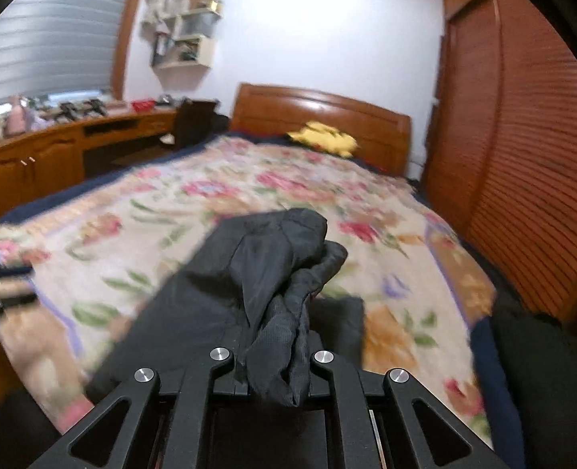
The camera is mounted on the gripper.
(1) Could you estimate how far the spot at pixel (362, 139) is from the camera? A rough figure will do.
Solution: 172 cm or so.
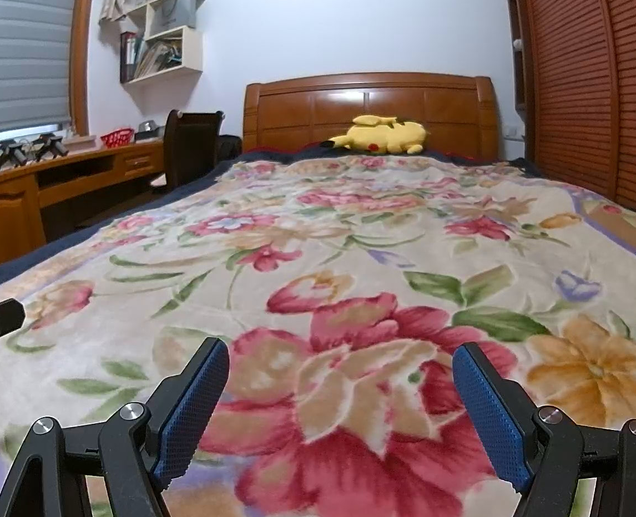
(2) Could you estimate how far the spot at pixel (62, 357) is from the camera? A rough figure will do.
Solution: 28 cm or so.
